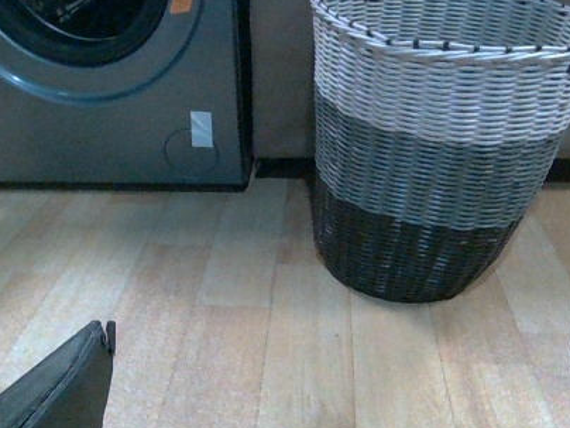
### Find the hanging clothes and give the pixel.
I'd need a view that shows the hanging clothes, and this one doesn't.

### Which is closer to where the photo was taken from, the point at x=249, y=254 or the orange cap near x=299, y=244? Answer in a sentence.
There isn't an orange cap in this view.

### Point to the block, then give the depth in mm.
I can't find the block in this picture.

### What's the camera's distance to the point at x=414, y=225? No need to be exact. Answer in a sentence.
The point at x=414, y=225 is at a depth of 817 mm.

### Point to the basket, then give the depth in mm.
x=452, y=129, 721 mm

